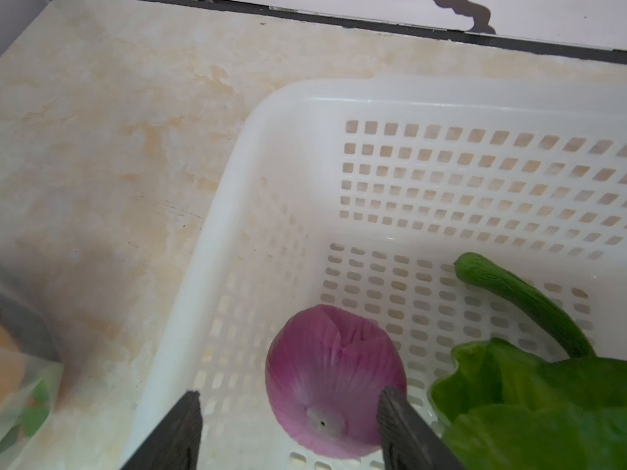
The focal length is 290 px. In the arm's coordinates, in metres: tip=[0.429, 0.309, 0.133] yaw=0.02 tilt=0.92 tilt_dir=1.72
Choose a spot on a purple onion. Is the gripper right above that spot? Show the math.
Purple onion: pixel (333, 361)
Where the gripper would land: (302, 398)
Error right in the image ≈ 0.015 m
Error up in the image ≈ 0.015 m
Image right, in the arm's axes = (cos(yaw), sin(yaw)) = (cos(0.02), sin(0.02)) = (1.000, 0.020)
Image up, in the arm's axes = (-sin(yaw), cos(yaw)) = (-0.020, 1.000)
Move = error right · image right + error up · image up = 0.015 · (1.000, 0.020) + 0.015 · (-0.020, 1.000) = (0.015, 0.015) m
New position = tip + move = (0.429, 0.309) + (0.015, 0.015) = (0.444, 0.324) m
Length of the move = √(0.015² + 0.015²) = 0.021 m
Lined up (within 0.02 m)? 0.021 ≥ 0.02, so no
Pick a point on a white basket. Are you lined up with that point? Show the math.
White basket: pixel (379, 176)
Where the gripper would land: (302, 398)
Error right in the image ≈ 0.051 m
Error up in the image ≈ 0.118 m
Image right, in the arm's axes = (cos(yaw), sin(yaw)) = (cos(0.02), sin(0.02)) = (1.000, 0.020)
Image up, in the arm's axes = (-sin(yaw), cos(yaw)) = (-0.020, 1.000)
Move = error right · image right + error up · image up = 0.051 · (1.000, 0.020) + 0.118 · (-0.020, 1.000) = (0.049, 0.119) m
New position = tip + move = (0.429, 0.309) + (0.049, 0.119) = (0.478, 0.428) m
Length of the move = √(0.049² + 0.119²) = 0.129 m
Lined up (within 0.02 m)? 0.129 ≥ 0.02, so no
